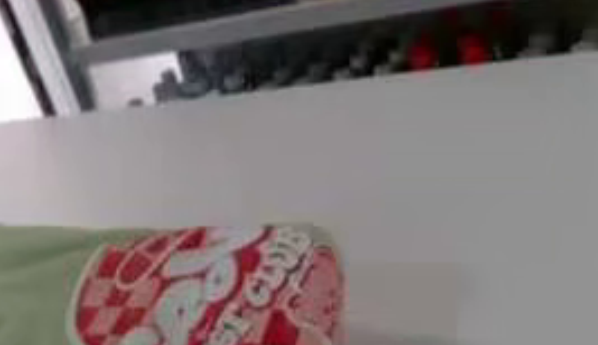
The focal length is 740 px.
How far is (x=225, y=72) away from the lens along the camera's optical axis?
1385 mm

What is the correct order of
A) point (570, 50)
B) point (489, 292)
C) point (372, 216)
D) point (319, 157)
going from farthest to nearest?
point (570, 50), point (319, 157), point (372, 216), point (489, 292)

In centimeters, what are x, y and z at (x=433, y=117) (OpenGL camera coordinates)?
(7.6, 3.1, -43.7)

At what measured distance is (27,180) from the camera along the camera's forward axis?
55.0cm

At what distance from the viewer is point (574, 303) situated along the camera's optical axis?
266mm

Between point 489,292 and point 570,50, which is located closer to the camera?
point 489,292

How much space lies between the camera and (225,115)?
538 millimetres

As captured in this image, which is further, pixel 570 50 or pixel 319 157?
pixel 570 50

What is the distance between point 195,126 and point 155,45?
2.484 ft

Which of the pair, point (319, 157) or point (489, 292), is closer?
point (489, 292)

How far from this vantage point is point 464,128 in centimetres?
41.1

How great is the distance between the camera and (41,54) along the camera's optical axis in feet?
7.581

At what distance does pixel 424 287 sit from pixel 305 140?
182mm

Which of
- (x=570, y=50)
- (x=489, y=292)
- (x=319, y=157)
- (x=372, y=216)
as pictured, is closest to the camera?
(x=489, y=292)

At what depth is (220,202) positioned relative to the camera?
1.372 feet

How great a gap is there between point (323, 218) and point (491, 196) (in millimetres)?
80

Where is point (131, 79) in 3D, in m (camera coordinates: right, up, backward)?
(-0.503, 0.274, -2.202)

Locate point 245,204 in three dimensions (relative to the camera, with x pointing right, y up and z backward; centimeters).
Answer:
(-3.0, -1.8, -40.6)

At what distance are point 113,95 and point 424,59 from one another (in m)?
1.370

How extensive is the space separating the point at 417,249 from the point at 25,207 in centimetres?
29.9

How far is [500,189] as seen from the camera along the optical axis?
347 millimetres

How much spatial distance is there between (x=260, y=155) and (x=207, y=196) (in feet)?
0.153

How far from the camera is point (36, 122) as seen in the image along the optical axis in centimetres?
67.9
